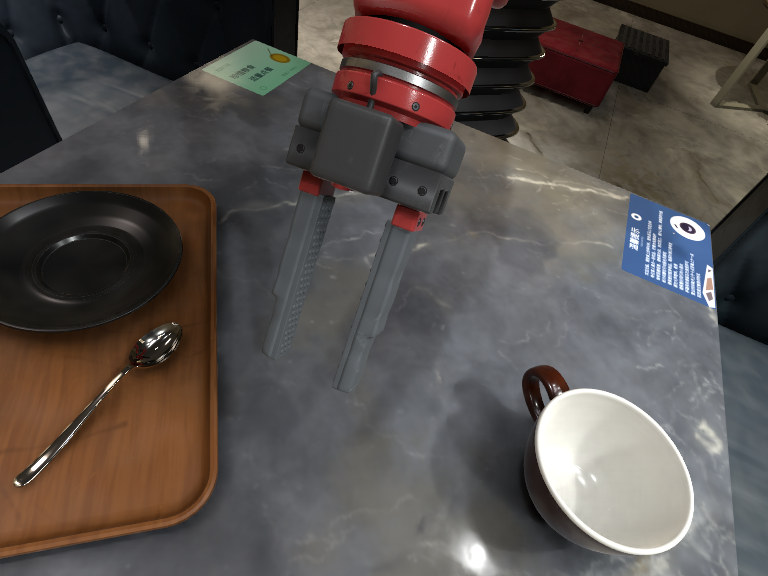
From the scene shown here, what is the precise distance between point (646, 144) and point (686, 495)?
2.494m

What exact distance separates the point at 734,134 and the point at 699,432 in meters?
2.955

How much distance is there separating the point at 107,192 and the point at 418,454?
0.361 metres

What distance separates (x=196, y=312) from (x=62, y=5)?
49.17 inches

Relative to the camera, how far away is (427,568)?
0.304 meters

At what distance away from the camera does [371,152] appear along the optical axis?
0.665ft

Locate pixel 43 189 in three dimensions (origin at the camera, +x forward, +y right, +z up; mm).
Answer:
(431, -317, 92)

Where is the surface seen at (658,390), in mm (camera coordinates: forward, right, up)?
(432, 256, -96)

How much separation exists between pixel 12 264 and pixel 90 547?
0.235 meters

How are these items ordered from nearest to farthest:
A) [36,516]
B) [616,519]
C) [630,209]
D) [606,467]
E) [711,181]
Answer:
[36,516] < [616,519] < [606,467] < [630,209] < [711,181]

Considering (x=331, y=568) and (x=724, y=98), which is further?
(x=724, y=98)

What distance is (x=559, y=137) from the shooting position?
87.66 inches

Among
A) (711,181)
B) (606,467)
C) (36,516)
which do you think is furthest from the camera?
(711,181)

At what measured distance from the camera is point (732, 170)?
7.655ft

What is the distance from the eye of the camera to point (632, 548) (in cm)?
26.7

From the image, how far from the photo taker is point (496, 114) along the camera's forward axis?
3.556 feet

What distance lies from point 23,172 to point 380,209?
36.2 centimetres

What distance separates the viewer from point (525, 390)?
14.24 inches

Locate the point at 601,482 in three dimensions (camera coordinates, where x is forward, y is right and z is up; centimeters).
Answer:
(35.1, 16.5, -14.7)

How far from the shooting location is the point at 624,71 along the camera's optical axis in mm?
2738

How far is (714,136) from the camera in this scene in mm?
2549

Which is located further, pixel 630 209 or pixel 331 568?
pixel 630 209

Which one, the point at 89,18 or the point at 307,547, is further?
the point at 89,18
